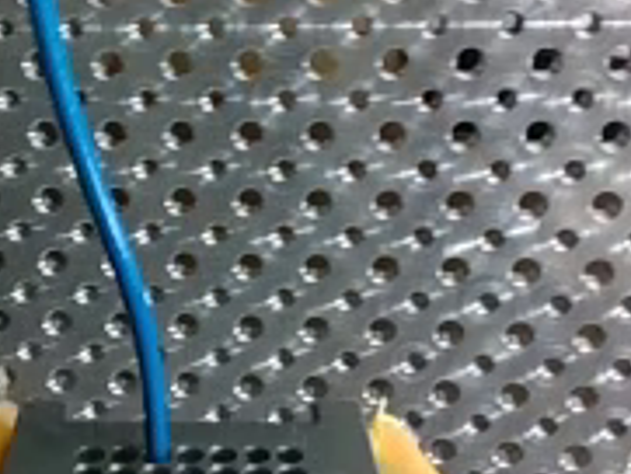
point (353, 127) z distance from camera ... 12 inches.
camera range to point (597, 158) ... 12 inches.
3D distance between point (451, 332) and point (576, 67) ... 3 inches.
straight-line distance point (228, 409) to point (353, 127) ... 4 inches.
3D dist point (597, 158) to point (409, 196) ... 2 inches.
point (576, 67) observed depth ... 12 inches.
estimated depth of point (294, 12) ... 12 inches.
